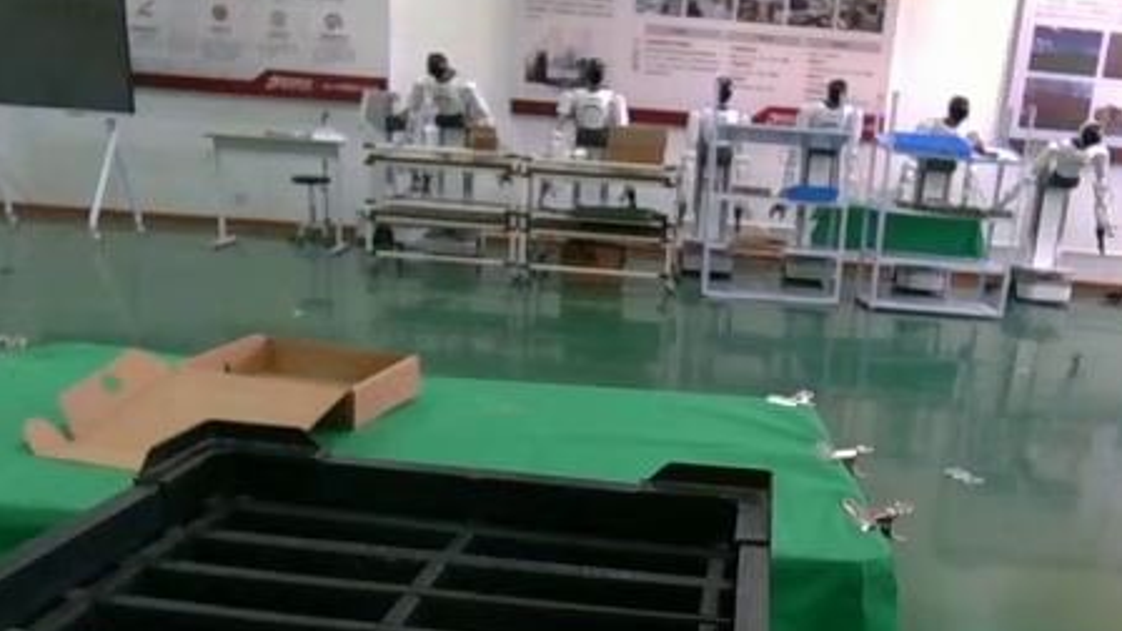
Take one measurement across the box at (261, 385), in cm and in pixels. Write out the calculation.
True span ≈ 45.7 cm
Edges: (23, 432), (414, 355)
Span in the image = √((414 − 23)² + (432 − 355)²) = 399 px
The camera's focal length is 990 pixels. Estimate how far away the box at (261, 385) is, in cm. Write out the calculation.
Distance from the camera = focal length × true span / span in the image = 990 × 45.7 / 399 = 113.4 cm
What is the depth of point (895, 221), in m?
5.605
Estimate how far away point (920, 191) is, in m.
5.641
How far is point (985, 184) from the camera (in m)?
5.854
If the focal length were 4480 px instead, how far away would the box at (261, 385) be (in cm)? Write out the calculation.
Distance from the camera = focal length × true span / span in the image = 4480 × 45.7 / 399 = 513.1 cm
